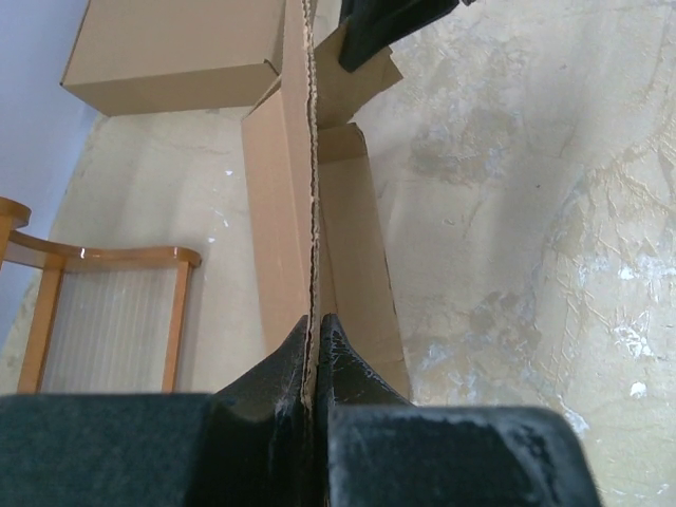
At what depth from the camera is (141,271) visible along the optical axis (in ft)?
1.370

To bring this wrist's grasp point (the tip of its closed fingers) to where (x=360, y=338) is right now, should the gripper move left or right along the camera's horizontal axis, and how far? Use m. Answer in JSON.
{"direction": "right", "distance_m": 0.022}

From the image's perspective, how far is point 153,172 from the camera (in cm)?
44.9

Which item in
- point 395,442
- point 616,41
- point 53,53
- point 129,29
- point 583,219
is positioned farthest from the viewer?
point 53,53

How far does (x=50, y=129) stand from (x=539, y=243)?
0.540 metres

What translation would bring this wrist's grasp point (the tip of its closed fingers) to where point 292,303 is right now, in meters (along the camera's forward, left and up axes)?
(0.070, 0.019, 0.000)

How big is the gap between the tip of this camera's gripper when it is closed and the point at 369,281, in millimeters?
190

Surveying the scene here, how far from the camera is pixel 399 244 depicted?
13.43 inches

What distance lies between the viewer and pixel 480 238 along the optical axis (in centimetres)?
32.2

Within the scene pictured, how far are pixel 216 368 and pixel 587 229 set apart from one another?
323mm

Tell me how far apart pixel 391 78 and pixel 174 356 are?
0.289 m

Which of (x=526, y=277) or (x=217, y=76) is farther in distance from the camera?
(x=217, y=76)

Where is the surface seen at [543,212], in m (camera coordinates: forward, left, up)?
(0.312, -0.153, 0.034)

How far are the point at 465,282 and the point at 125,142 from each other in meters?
0.414

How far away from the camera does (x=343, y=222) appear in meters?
0.346

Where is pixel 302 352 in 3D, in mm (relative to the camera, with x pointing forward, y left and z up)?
(106, 10, -24)

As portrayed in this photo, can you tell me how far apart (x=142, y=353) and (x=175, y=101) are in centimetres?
26.5

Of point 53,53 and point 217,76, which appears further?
point 53,53

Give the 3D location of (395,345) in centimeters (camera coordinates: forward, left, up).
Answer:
(32.1, -4.1, -6.9)

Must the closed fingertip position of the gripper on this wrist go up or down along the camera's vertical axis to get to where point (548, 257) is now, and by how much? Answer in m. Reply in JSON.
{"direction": "up", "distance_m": 0.025}

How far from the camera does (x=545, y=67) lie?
0.340 meters

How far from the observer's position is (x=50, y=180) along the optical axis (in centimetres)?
48.7

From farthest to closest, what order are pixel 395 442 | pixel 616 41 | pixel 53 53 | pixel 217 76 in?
pixel 53 53 → pixel 217 76 → pixel 616 41 → pixel 395 442

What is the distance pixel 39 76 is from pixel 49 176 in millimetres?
112

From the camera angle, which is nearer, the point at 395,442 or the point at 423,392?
the point at 395,442

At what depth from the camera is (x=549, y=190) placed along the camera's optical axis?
0.314 m

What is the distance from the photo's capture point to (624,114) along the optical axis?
31.2cm
